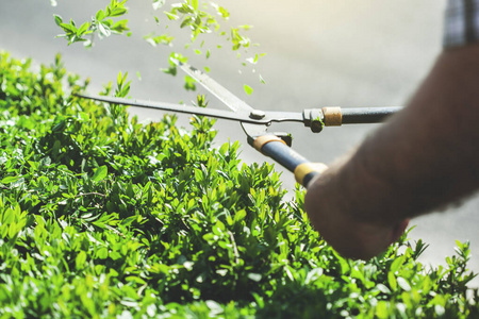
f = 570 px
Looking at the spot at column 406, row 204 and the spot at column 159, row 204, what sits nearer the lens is the spot at column 406, row 204.
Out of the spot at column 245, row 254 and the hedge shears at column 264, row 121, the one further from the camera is the hedge shears at column 264, row 121.
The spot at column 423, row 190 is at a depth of 465 millimetres.
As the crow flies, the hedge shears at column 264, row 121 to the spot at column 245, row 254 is 209 millimetres.
